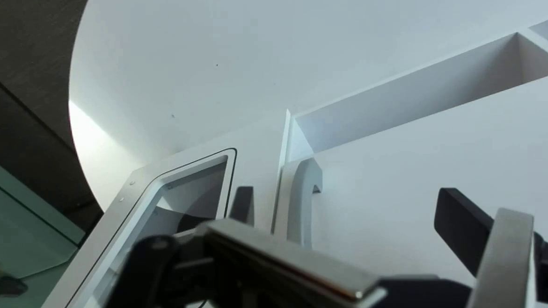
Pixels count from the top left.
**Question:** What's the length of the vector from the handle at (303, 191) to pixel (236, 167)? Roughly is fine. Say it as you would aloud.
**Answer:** six inches

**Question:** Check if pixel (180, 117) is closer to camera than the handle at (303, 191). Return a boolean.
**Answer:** false

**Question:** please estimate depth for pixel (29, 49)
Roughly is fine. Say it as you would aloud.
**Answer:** fifty-three inches

